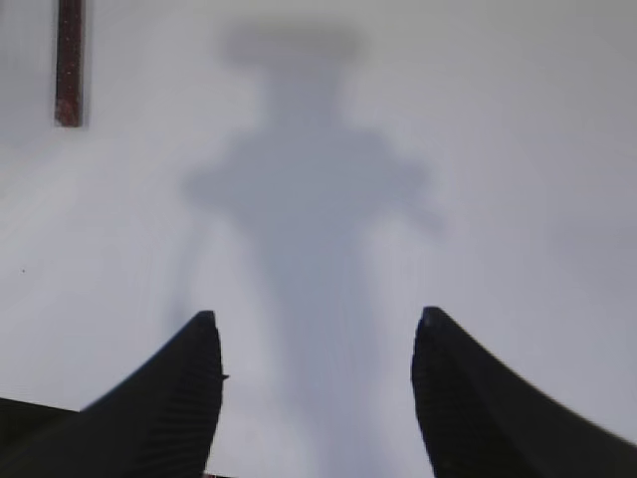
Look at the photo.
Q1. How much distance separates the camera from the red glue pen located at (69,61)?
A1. Estimated at 0.323 metres.

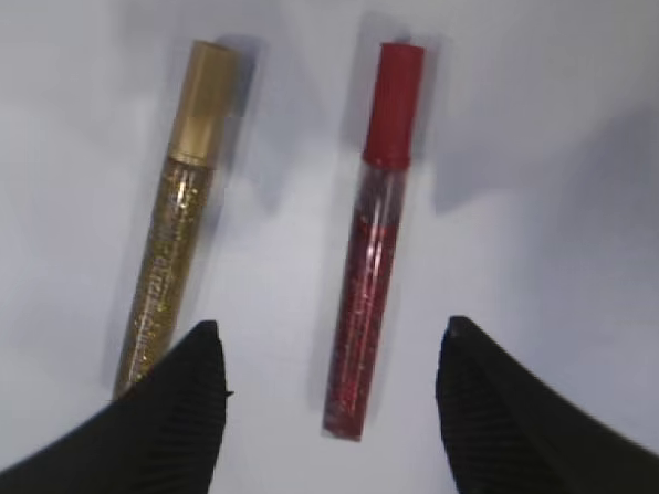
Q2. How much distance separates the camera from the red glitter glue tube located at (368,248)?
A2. Estimated at 0.159 metres.

